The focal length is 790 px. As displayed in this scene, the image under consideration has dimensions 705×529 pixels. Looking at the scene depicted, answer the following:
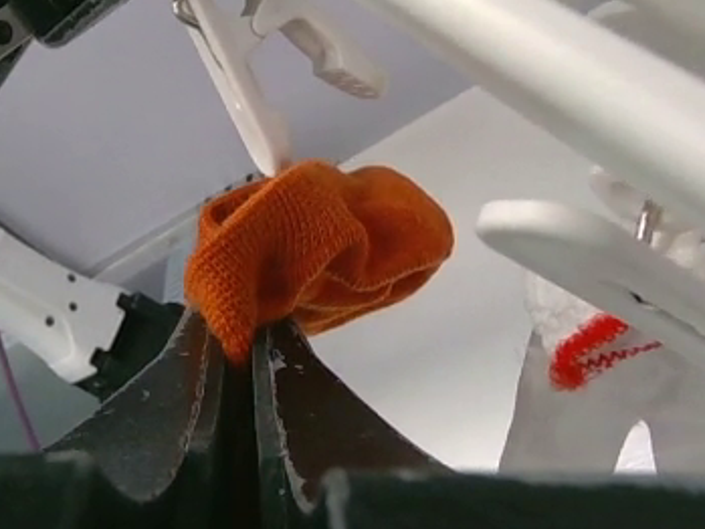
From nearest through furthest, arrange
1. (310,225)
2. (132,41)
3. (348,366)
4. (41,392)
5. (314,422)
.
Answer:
(314,422)
(310,225)
(348,366)
(132,41)
(41,392)

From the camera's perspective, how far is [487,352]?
0.57 m

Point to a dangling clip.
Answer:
(225,57)

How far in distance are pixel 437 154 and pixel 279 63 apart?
18.9cm

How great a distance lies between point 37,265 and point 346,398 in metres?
0.50

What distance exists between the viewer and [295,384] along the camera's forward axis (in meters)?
0.10

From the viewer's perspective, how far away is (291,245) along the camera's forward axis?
0.13 metres

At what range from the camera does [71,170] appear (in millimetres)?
856

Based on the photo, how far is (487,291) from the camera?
59.9cm

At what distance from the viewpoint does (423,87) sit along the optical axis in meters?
0.81

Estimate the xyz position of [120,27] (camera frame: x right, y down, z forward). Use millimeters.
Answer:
(-226, -231, 737)

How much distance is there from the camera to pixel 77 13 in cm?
16.5

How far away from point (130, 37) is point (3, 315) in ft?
1.12

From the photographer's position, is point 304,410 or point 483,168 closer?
point 304,410

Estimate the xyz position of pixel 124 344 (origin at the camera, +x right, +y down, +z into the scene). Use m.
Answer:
(-0.165, 0.058, 0.564)

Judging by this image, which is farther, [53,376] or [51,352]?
[53,376]

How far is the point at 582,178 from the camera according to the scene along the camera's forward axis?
1.992 feet

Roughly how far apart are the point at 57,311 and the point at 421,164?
34.8cm
